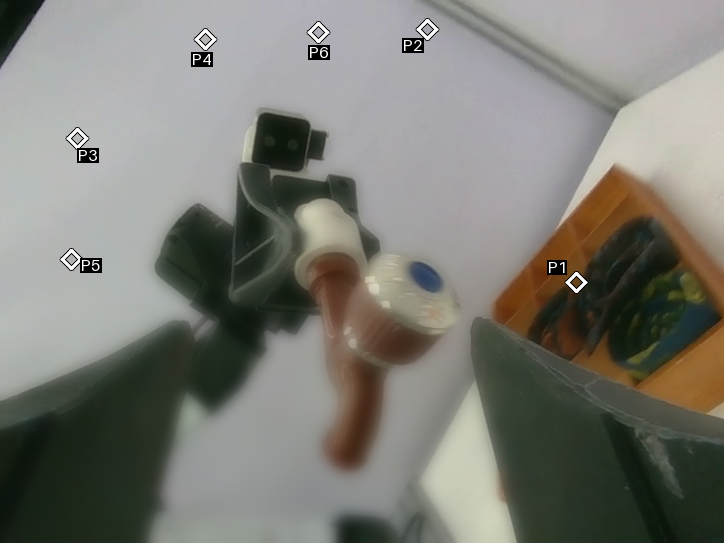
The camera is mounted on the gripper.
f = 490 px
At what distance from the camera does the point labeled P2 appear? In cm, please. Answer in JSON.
{"value_cm": 82.7}
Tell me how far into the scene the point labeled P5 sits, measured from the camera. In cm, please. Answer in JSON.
{"value_cm": 75.5}
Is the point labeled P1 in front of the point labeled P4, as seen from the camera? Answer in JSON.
{"value": true}
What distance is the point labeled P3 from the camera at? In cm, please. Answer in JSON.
{"value_cm": 75.7}
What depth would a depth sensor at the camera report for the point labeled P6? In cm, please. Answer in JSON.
{"value_cm": 80.5}
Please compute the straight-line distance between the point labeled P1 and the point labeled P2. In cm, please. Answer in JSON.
{"value_cm": 49.9}
